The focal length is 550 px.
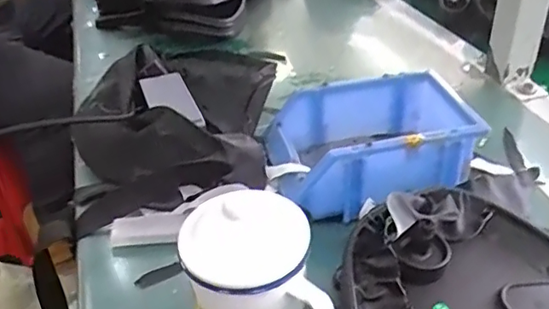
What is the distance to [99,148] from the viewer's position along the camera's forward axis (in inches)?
21.94

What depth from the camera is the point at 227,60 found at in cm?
70.3

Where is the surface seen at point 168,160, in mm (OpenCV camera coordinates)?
(-97, 6, 500)

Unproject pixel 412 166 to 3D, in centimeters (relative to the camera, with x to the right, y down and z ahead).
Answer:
(11.9, 1.1, 47.3)

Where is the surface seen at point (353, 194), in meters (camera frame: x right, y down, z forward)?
(0.068, 0.034, 0.473)

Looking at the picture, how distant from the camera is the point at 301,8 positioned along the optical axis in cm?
127.4

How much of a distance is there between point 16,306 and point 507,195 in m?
0.689

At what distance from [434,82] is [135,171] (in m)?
0.309

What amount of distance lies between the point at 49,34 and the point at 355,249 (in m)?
1.463

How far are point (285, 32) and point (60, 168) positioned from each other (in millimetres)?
590

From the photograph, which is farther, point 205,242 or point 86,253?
point 86,253

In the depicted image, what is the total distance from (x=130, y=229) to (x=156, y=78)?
0.218 m

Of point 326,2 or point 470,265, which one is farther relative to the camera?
point 326,2

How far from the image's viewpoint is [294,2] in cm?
125.0

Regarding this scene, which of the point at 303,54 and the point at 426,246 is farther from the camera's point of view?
the point at 303,54

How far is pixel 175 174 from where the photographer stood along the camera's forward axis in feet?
1.638

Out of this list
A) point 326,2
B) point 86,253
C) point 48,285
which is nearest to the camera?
point 86,253

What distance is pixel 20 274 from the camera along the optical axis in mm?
826

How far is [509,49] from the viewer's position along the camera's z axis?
65.1 cm

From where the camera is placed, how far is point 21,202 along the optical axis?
126.3 cm

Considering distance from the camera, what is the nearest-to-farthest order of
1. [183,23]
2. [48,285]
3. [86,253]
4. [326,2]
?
[86,253] → [48,285] → [183,23] → [326,2]

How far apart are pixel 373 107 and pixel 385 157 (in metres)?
0.117

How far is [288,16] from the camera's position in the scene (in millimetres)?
1263
